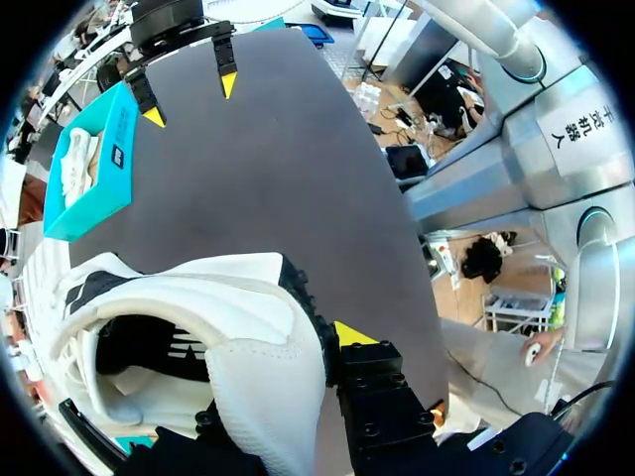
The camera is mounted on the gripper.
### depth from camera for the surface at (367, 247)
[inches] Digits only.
17.9

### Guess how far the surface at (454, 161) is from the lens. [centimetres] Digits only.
60.2

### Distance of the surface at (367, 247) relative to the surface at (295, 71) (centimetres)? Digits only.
56.8

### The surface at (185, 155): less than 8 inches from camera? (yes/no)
no

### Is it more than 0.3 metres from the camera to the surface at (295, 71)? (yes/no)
yes

